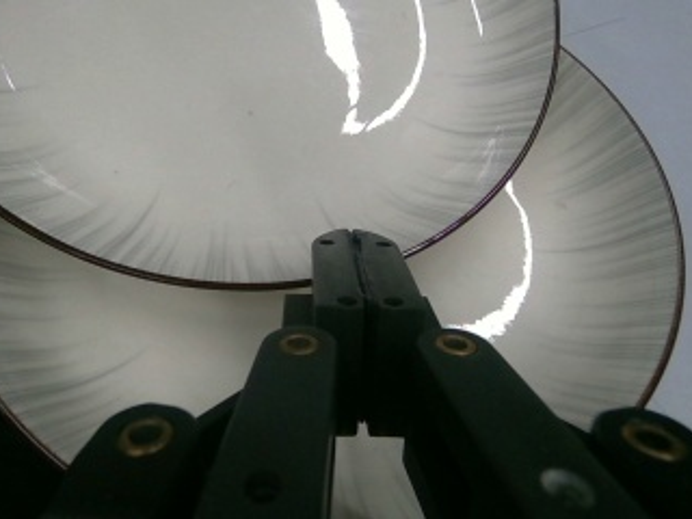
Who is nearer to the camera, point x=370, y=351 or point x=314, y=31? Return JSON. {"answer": "point x=370, y=351"}
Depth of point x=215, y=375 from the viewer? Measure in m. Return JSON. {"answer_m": 0.131}
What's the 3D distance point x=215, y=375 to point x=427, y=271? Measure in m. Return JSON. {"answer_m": 0.069}
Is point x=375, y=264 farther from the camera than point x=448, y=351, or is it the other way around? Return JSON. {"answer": "point x=375, y=264"}
